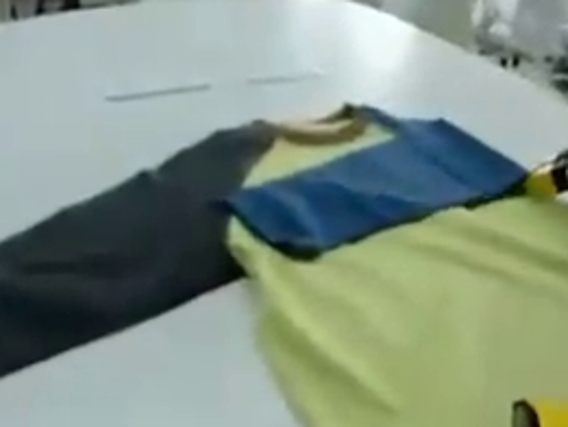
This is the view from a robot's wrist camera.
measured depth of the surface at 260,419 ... 0.218m
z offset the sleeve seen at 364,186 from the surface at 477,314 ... 0.090m
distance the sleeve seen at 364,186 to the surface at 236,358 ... 0.187m
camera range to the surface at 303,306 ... 0.276m
